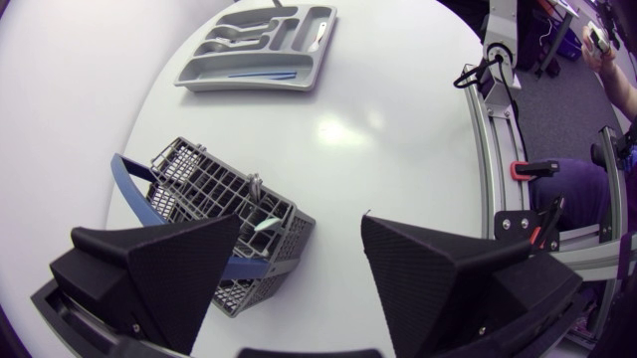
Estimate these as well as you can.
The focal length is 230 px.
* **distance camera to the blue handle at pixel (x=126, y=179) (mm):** 165
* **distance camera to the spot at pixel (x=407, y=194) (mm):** 310
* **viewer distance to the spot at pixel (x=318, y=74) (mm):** 431
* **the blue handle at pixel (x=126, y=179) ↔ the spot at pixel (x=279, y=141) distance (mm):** 265
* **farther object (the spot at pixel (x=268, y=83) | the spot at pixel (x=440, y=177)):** spot at pixel (x=268, y=83)
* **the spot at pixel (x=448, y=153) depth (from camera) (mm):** 315
